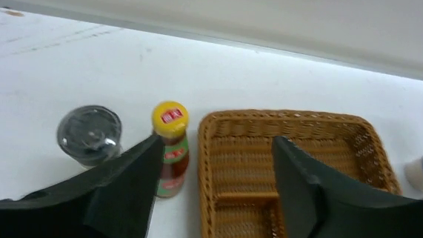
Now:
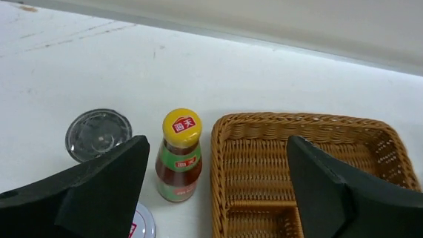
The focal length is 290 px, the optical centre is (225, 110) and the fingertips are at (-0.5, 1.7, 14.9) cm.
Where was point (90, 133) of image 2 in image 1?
[81, 128]
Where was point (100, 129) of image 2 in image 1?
[90, 124]
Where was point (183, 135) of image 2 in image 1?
[171, 125]
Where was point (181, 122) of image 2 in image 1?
[168, 113]
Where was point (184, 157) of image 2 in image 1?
[172, 148]
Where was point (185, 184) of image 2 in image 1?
[173, 176]
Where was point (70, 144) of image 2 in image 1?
[62, 139]
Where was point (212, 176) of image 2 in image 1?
[200, 171]
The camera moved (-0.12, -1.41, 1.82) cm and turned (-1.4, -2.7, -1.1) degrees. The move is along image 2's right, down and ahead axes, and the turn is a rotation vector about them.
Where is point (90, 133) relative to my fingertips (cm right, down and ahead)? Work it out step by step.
Same point in image 1: (81, 128)
Lens distortion: small
With the camera's turn undone = (81, 128) rotated by (1.4, 2.7, 1.1) degrees = (98, 118)
Parallax in y = 118 - 133 = -15 px
Pixels from centre = 118 - 110 = 8 px
Depth = (focal length · move down - pixels from centre · move ahead) / parallax = (290 · (-1.41) - 8 · 1.82) / (-15) = (-408.9 - 14.56) / (-15) = -423.46 / (-15) = 28.2 cm
Right of the camera = (x - centre x) · depth / focal length = (90 - 225) · 28.2 / 290 = -13.1 cm
Down from the camera = (y - centre y) · depth / focal length = (133 - 110) · 28.2 / 290 = 2.2 cm
From the fingertips = (right, down, depth) - fingertips = (-13.1, 2.2, 28.2) - (-0.5, 1.7, 14.9) = (-12.6, 0.5, 13.3) cm
Between the fingers? no
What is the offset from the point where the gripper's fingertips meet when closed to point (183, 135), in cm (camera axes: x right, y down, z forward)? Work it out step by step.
Same point in image 1: (171, 125)
Lens distortion: small
With the camera's turn undone = (171, 125) rotated by (1.4, 2.7, 1.1) degrees = (185, 117)
Parallax in y = 117 - 135 = -18 px
Pixels from centre = 117 - 110 = 7 px
Depth = (focal length · move down - pixels from centre · move ahead) / parallax = (290 · (-1.41) - 7 · 1.82) / (-18) = (-408.9 - 12.74) / (-18) = -421.64 / (-18) = 23.4 cm
Right of the camera = (x - centre x) · depth / focal length = (183 - 225) · 23.4 / 290 = -3.4 cm
Down from the camera = (y - centre y) · depth / focal length = (135 - 110) · 23.4 / 290 = 2.0 cm
From the fingertips = (right, down, depth) - fingertips = (-3.4, 2.0, 23.4) - (-0.5, 1.7, 14.9) = (-2.9, 0.3, 8.5) cm
Between the fingers? no
